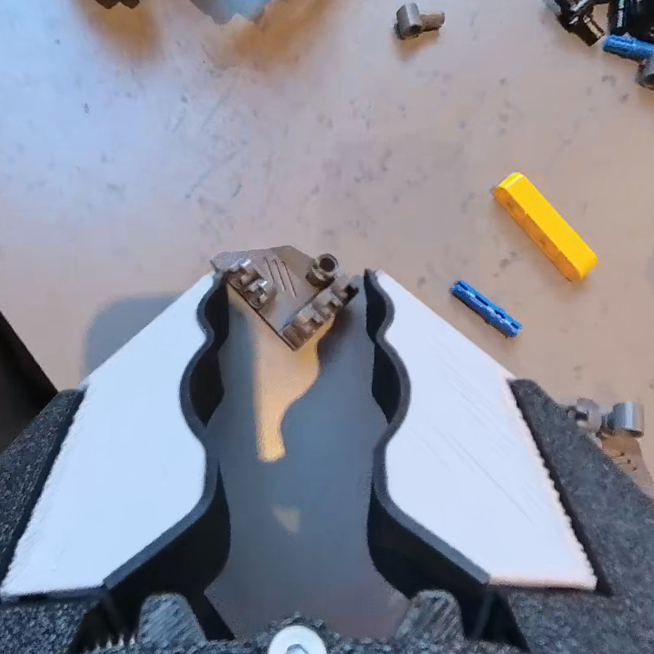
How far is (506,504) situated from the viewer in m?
0.07

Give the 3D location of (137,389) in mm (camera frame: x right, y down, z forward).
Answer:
(-35, 11, 91)

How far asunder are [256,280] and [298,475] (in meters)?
0.06

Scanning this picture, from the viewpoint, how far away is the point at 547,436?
0.09 meters

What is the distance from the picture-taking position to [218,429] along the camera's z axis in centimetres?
14.9

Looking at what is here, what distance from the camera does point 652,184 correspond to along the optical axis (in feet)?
0.60

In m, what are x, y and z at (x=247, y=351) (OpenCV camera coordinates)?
(-0.025, 0.008, 0.154)

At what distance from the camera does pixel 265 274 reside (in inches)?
6.09

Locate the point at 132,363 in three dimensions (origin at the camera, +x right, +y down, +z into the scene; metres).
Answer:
(-0.038, 0.007, 0.097)

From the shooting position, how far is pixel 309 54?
17.3 centimetres

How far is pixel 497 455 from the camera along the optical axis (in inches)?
3.20

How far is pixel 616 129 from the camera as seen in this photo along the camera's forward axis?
0.604 ft

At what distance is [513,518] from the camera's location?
2.82 inches
